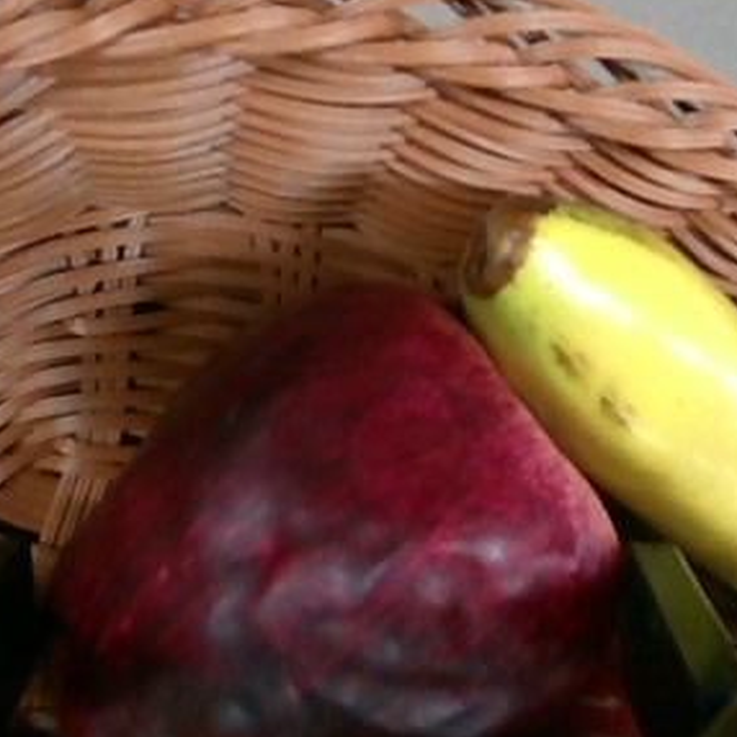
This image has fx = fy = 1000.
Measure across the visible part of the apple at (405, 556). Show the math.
Real span ~ 7.7 cm
Endpoints: (63, 556), (622, 556)
Span in pixels = 622 - 63 = 559 px
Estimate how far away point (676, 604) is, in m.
0.130
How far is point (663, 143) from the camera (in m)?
0.143
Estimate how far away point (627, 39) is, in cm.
13.9
